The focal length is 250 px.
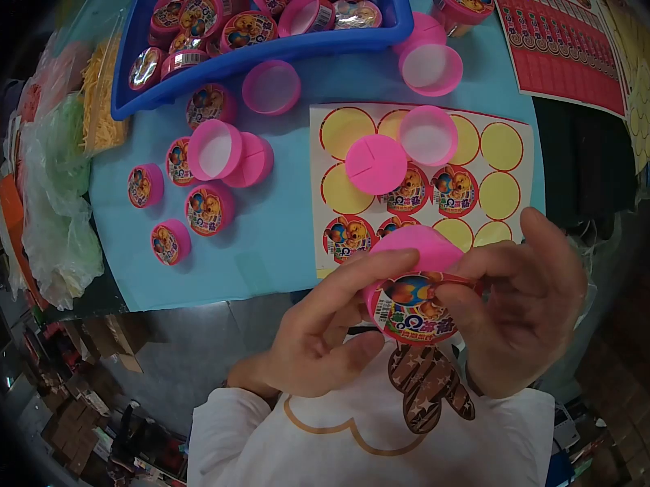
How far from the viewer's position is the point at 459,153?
24.6 centimetres

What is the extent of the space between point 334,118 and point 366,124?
1.40 inches

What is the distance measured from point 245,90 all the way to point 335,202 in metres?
0.173

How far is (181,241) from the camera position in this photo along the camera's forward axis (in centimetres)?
31.1

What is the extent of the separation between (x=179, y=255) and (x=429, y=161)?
1.136 ft

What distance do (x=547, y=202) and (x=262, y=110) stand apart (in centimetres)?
38.5

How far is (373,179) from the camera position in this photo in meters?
0.248

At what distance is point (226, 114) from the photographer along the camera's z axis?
256mm

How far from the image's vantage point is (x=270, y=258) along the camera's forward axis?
313mm

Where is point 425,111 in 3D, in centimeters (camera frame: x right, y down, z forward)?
(10.0, -13.8, 21.7)

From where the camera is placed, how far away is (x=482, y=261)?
0.094 meters

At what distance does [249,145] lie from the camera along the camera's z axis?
25.3 centimetres

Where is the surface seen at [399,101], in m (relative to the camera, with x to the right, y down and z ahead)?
(0.080, -0.161, 0.238)

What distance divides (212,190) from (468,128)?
31.2 cm

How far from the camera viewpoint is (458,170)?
0.253 m

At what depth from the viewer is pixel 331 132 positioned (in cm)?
25.1

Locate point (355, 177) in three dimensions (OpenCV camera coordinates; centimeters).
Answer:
(3.0, -6.8, 25.0)
